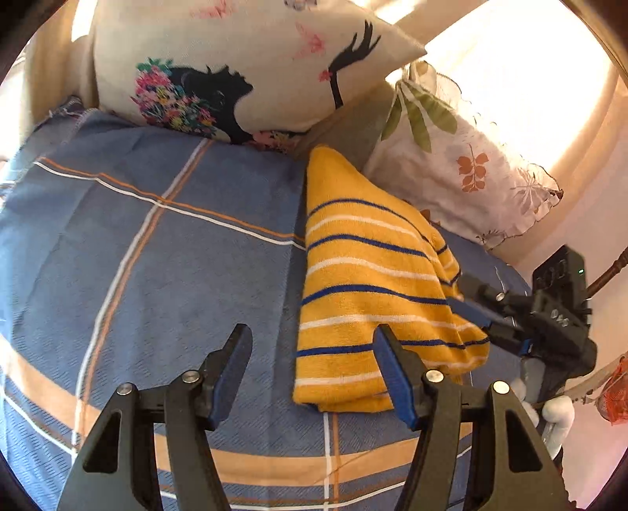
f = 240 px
- Checking: how far is the yellow garment at column 369, row 291 from my camera right now (cm)? Tell me briefly.
- Somewhere near 16.8 cm.
- From where this photo was taken, how far away is the black silhouette at column 227, row 88 (cm)? Tell me briefly.
- Maybe 19.3 cm.
- Depth comparison between the surface at column 177, row 86 and the leaf-print pillow at column 451, row 165: which is farther? Tell me briefly.
- The leaf-print pillow at column 451, row 165 is farther.
- distance from camera to the blue checked bedcover at column 137, row 256 (cm)? Tell me briefly.
- That's 16.2 cm.
- How far back from the lens is the surface at column 313, row 174 (cm)? Tell me briefly.
- It's about 25.4 cm away.
- The surface at column 259, row 250 further away than the surface at column 411, row 372? Reply YES or NO.
- YES
